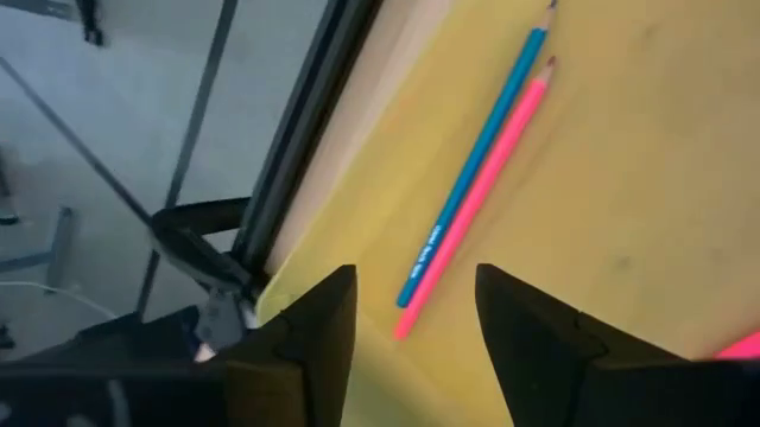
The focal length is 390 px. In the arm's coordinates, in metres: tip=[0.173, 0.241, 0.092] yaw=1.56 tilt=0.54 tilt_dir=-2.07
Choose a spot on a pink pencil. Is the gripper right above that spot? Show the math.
Pink pencil: pixel (482, 195)
Where the gripper would land: (497, 234)
Error right in the image ≈ -0.007 m
Error up in the image ≈ 0.021 m
Image right, in the arm's axes = (cos(yaw), sin(yaw)) = (cos(1.56), sin(1.56)) = (0.011, 1.000)
Image up, in the arm's axes = (-sin(yaw), cos(yaw)) = (-1.000, 0.011)
Move = error right × image right + error up × image up = -0.007 × (0.011, 1.000) + 0.021 × (-1.000, 0.011) = (-0.021, -0.007) m
Goal = tip + move = (0.173, 0.241) + (-0.021, -0.007) = (0.152, 0.234) m
Distance to move = √((-0.021)² + (-0.007)²) = 0.022 m
Lined up (within 0.02 m)? 0.022 ≥ 0.02, so no
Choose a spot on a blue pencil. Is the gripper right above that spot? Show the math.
Blue pencil: pixel (476, 160)
Where the gripper would land: (497, 234)
Error right in the image ≈ -0.010 m
Error up in the image ≈ 0.038 m
Image right, in the arm's axes = (cos(yaw), sin(yaw)) = (cos(1.56), sin(1.56)) = (0.011, 1.000)
Image up, in the arm's axes = (-sin(yaw), cos(yaw)) = (-1.000, 0.011)
Move = error right × image right + error up × image up = -0.010 × (0.011, 1.000) + 0.038 × (-1.000, 0.011) = (-0.038, -0.010) m
Goal = tip + move = (0.173, 0.241) + (-0.038, -0.010) = (0.135, 0.231) m
Distance to move = √((-0.038)² + (-0.010)²) = 0.039 m
Lined up (within 0.02 m)? 0.039 ≥ 0.02, so no
